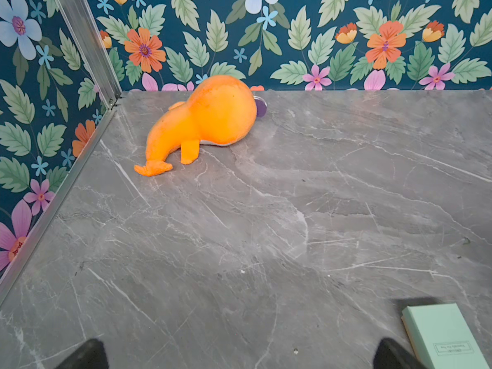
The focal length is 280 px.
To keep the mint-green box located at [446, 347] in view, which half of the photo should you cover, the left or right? Left
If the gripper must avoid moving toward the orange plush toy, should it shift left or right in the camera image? Right
